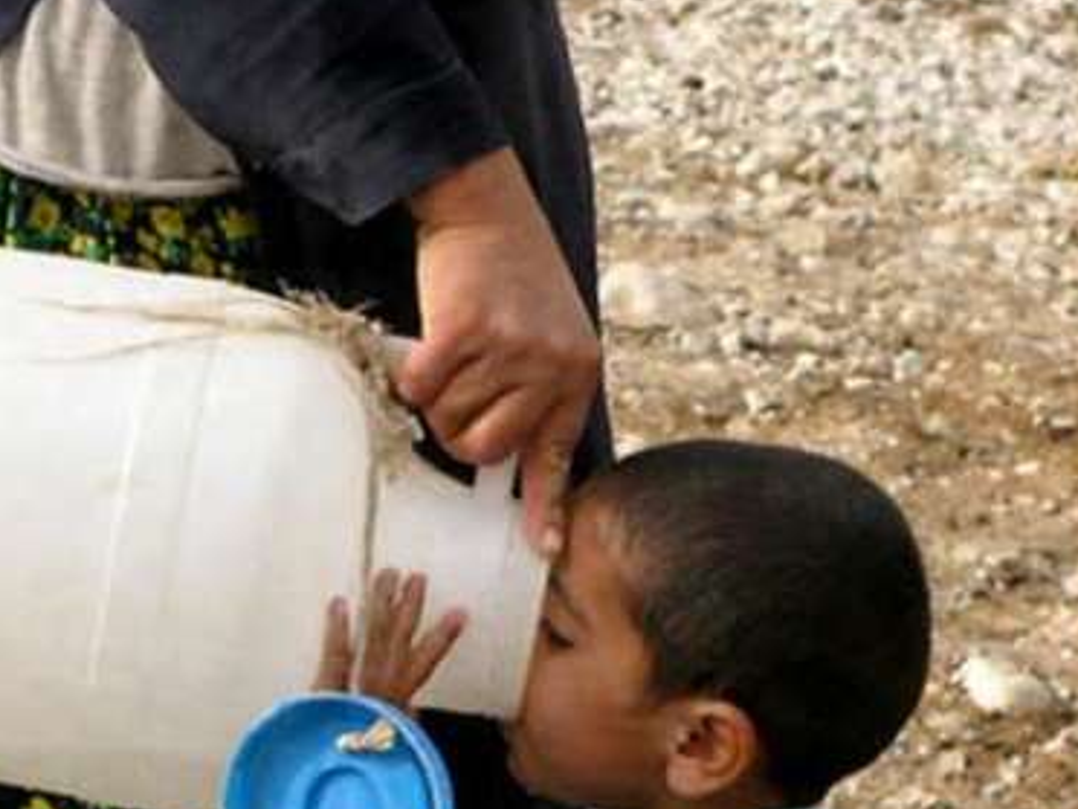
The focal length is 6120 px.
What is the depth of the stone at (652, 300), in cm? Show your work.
Edge pixels: (600, 295), (691, 295)
Actual size ≈ 11.7 cm
Size in the image = 691 - 600 = 91 px
Distance from the camera = focal length · actual size / size in the image = 6120 · 11.7 / 91 = 786.9 cm
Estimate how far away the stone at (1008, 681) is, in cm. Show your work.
Edge pixels: (956, 680), (1060, 698)
Actual size ≈ 11.5 cm
Size in the image = √((1060 - 956)² + (698 - 680)²) = 106 px
Distance from the camera = focal length · actual size / size in the image = 6120 · 11.5 / 106 = 664.0 cm
